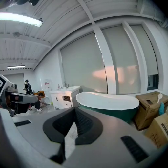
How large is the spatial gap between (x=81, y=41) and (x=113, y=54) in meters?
1.161

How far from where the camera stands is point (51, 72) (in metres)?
2.044

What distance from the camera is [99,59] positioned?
136.3cm

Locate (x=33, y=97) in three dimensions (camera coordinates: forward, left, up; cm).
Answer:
(12.0, 17.8, -5.2)

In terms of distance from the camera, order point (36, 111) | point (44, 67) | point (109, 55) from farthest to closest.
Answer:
point (44, 67) → point (36, 111) → point (109, 55)

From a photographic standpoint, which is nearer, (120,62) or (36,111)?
(120,62)

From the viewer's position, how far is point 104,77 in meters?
1.400

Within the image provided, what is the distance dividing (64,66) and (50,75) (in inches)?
34.44

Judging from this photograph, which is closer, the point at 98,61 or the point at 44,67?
the point at 98,61

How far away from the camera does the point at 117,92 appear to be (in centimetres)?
130.2

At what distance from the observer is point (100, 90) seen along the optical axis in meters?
1.484

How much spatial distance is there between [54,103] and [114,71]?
208.6 centimetres

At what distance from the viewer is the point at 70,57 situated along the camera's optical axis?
1.709m

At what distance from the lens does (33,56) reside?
69.04 inches

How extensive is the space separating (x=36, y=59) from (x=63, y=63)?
7.700 ft

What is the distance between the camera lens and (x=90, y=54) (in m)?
1.433

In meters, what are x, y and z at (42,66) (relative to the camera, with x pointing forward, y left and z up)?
(2.366, 2.580, 1.105)
